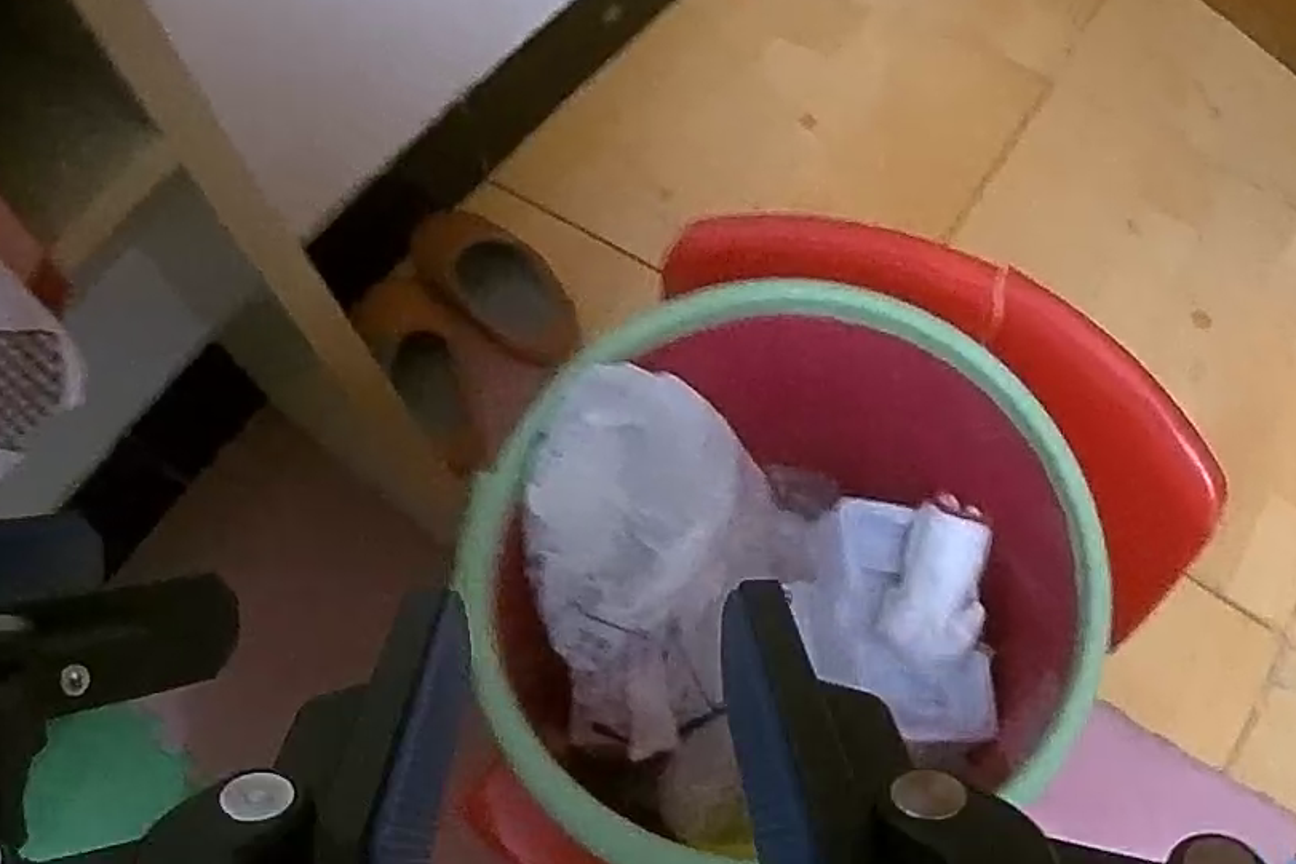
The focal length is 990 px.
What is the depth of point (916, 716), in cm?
38.6
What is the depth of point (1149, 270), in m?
0.93
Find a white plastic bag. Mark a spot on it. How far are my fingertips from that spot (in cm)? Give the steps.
Where the fingertips would meet: pixel (609, 629), depth: about 12.9 cm
White plastic bag: pixel (648, 508), depth: about 37.9 cm
Forward = object depth - fingertip depth = 37.9 - 12.9 = 25.0 cm
Right of the fingertips: about 1.7 cm
Down from the fingertips: about 2.2 cm
Distance = sqrt(forward^2 + right^2 + down^2) = sqrt(25.0^2 + 1.7^2 + 2.2^2) = 25.2 cm
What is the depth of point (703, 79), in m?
1.17
